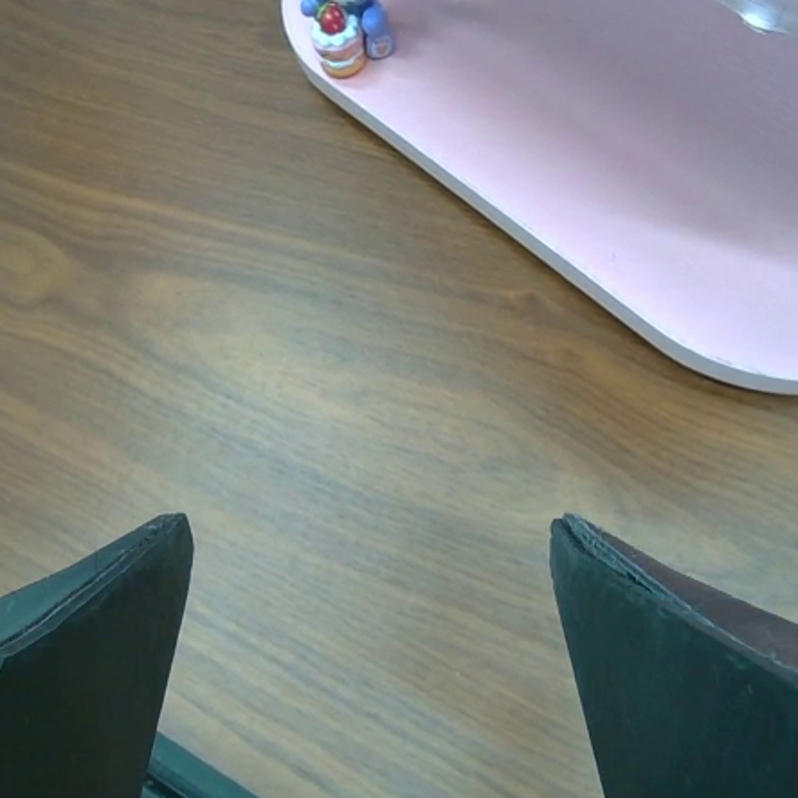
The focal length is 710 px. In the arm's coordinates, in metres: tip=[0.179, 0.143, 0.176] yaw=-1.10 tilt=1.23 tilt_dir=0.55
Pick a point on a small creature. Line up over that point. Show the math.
Small creature: pixel (344, 27)
Going straight down, the gripper lands at: (455, 613)
Error right in the picture: about -0.035 m
Error up in the picture: about 0.273 m
Picture right, in the arm's axes = (cos(yaw), sin(yaw)) = (cos(-1.10), sin(-1.10)) = (0.454, -0.891)
Picture up, in the arm's axes = (-sin(yaw), cos(yaw)) = (0.891, 0.454)
Move = error right * picture right + error up * picture up = -0.035 * (0.454, -0.891) + 0.273 * (0.891, 0.454) = (0.227, 0.155) m
Target = tip + move = (0.179, 0.143) + (0.227, 0.155) = (0.406, 0.298) m
Distance to move = sqrt(0.227^2 + 0.155^2) = 0.275 m
Lined up already (within 0.02 m)? 0.275 >= 0.02, so no
